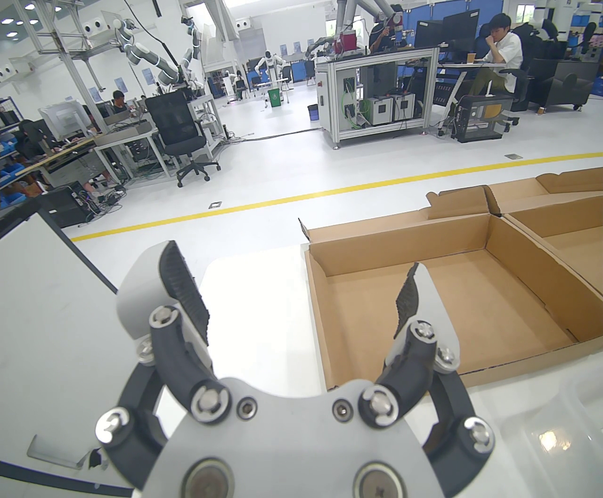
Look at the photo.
Between the spot at pixel (274, 234) and the spot at pixel (205, 179), how much farther out is the latter, in metres?

1.10 metres

What's the z-distance of the spot at pixel (467, 139) from the camera, in metres?

2.44 metres

Which is the far one, the spot at pixel (212, 140) or the spot at pixel (346, 21)?

the spot at pixel (212, 140)

